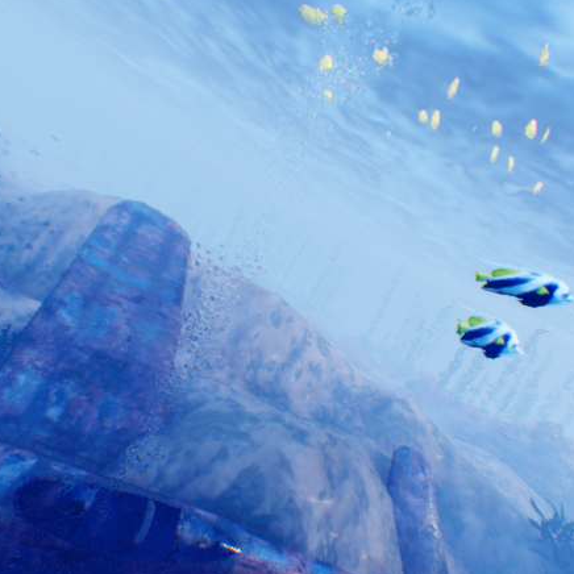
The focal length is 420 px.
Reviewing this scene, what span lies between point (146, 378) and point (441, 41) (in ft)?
44.7

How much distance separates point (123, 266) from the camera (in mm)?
8675

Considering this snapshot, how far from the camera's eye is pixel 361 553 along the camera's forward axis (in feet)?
19.1

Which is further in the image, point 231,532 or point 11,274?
point 11,274

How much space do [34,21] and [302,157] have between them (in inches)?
1424

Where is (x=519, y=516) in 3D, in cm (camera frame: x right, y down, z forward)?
(574, 568, 960)

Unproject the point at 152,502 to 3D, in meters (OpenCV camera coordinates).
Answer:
(-1.65, 2.66, 5.00)

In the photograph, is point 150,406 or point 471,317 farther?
point 150,406

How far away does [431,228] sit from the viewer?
3862 cm

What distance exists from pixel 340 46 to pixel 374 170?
46.8ft

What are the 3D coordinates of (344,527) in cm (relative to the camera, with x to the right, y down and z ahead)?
(86, 362, 595)

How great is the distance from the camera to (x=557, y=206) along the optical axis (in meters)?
19.9

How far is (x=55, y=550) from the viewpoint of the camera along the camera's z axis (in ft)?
14.9

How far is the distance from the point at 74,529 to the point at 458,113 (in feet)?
61.0

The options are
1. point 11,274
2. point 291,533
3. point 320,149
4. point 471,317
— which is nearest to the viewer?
point 471,317

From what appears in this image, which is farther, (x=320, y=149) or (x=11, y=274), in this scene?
(x=320, y=149)

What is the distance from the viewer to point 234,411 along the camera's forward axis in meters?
7.57

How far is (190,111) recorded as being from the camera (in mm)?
50755

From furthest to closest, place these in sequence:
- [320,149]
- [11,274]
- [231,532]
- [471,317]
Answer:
1. [320,149]
2. [11,274]
3. [231,532]
4. [471,317]

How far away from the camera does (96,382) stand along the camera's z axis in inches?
278

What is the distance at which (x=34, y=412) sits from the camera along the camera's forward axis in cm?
636

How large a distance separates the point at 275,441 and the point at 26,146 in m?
58.2

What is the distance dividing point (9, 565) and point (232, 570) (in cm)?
247
